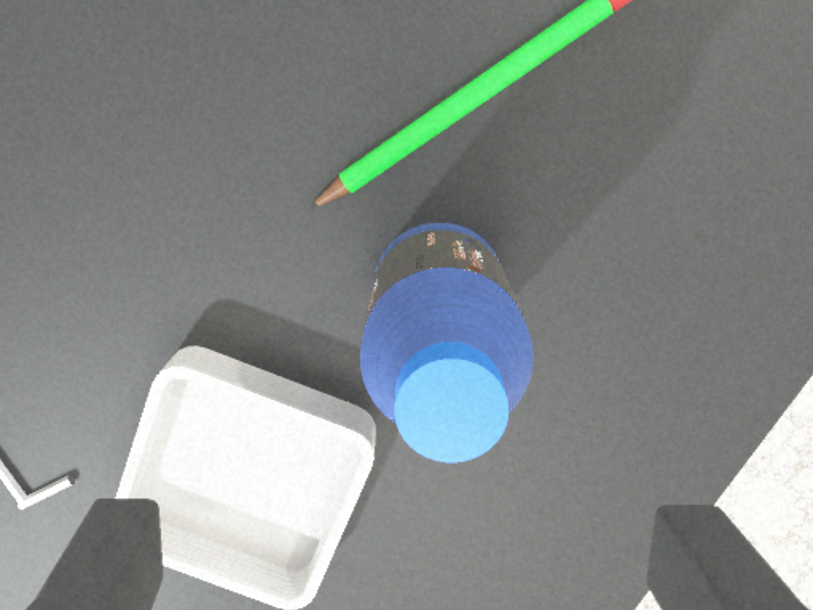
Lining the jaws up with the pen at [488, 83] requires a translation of 42 mm right and 63 mm up.
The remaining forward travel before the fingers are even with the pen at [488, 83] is 207 mm.
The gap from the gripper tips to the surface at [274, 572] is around 270 mm.
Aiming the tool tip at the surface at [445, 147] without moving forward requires 29 mm right and 39 mm up.
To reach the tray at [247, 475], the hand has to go left.
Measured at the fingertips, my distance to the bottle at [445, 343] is 108 mm.
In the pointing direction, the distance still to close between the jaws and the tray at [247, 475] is 223 mm.
